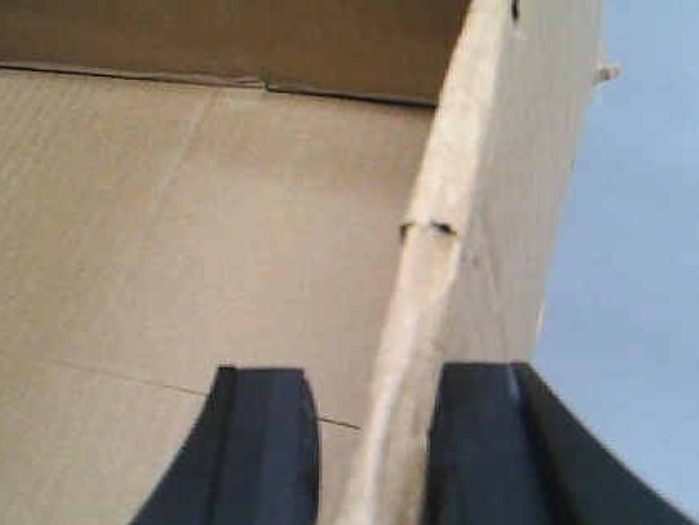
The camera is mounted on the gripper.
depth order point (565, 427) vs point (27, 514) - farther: point (27, 514)
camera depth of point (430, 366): 4.0 inches
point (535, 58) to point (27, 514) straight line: 9.8 inches
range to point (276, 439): 3.7 inches
